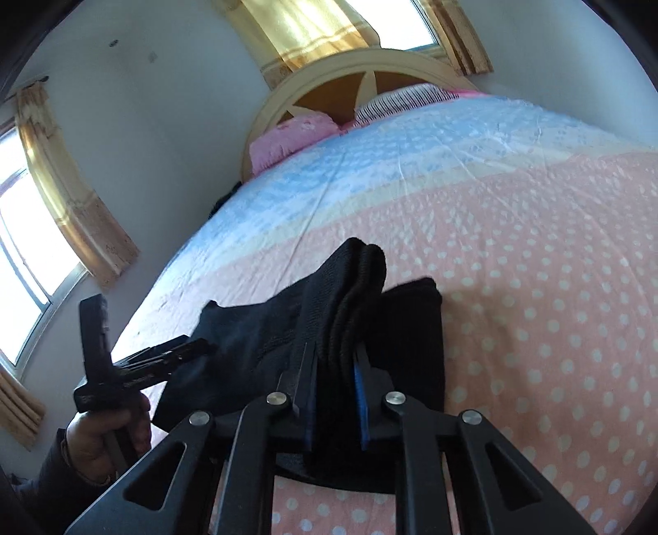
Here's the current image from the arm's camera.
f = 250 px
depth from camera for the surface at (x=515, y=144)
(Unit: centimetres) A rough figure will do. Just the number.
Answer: 34
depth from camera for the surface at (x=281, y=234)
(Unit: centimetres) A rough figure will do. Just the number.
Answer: 47
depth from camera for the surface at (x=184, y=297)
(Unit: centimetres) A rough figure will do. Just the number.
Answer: 50
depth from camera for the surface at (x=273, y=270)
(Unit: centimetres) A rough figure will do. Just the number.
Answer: 38
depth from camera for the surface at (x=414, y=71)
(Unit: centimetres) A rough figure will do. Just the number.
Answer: 116
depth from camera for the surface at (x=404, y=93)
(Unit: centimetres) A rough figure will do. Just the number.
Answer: 111
